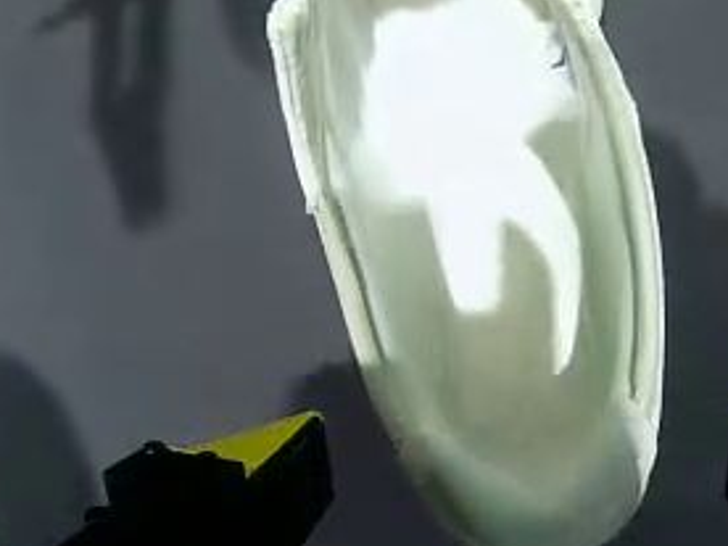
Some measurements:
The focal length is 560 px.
(1) How far is the surface at (x=280, y=209) from the surface at (x=249, y=32)?
A) 0.135 metres
B) 0.082 metres
Solution: B) 0.082 metres
(2) I want to know how far the surface at (x=695, y=151) is from the camera.
A) 0.184 metres
B) 0.281 metres
Solution: A) 0.184 metres
(3) Distance of the surface at (x=230, y=175) from the lens?
A) 0.233 metres
B) 0.049 metres
C) 0.107 metres
Solution: A) 0.233 metres
(4) Checking: how far is the surface at (x=249, y=32) from my camera right now?
A) 0.432 metres
B) 0.233 metres
Solution: B) 0.233 metres
(5) distance camera the surface at (x=96, y=196)
A) 0.255 metres
B) 0.378 metres
Solution: A) 0.255 metres
(6) Depth of the surface at (x=112, y=114) from the viewer?
A) 0.138 metres
B) 0.041 metres
C) 0.253 metres
D) 0.075 metres
Solution: C) 0.253 metres
(7) The surface at (x=280, y=209): less than 0.09 metres from camera?
A) No
B) Yes
Solution: A) No
